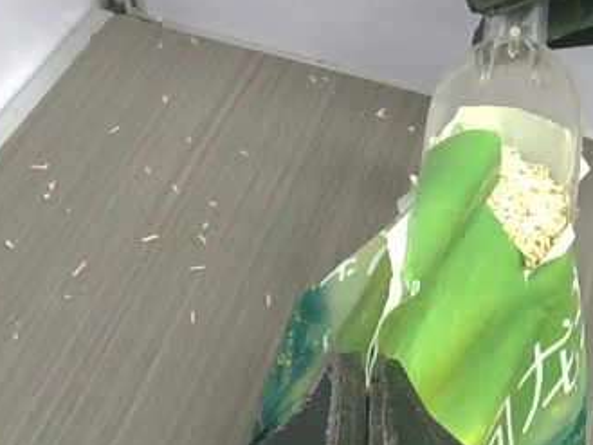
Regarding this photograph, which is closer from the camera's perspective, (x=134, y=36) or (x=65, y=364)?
(x=65, y=364)

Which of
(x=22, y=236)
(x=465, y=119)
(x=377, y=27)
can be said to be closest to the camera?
(x=465, y=119)

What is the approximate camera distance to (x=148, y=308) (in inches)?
19.49

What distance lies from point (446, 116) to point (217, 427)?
257 mm

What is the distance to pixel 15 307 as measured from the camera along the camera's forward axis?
19.73 inches

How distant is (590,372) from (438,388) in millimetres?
292

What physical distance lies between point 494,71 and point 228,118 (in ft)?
1.17

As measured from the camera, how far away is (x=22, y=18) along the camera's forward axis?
0.64m

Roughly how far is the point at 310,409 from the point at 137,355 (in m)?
0.39

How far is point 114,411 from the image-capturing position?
1.479 ft

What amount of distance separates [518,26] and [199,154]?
13.57 inches

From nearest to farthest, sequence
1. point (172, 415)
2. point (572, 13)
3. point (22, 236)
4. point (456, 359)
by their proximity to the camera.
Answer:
point (456, 359) < point (572, 13) < point (172, 415) < point (22, 236)

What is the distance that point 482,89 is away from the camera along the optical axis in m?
0.27

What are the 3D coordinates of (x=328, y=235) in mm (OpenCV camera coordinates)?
(25, 10, 527)

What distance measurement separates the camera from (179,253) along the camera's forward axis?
523 millimetres

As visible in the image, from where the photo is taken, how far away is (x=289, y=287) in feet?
1.64

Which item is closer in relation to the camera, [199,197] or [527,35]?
[527,35]

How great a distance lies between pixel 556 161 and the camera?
0.26 meters

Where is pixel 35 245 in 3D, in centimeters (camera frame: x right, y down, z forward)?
(-18.6, 1.8, 53.1)

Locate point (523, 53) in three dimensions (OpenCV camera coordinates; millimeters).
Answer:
(88, -66, 273)

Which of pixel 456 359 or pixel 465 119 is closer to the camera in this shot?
pixel 456 359

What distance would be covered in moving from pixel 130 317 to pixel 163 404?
70mm

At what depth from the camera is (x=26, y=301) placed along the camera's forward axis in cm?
50.3
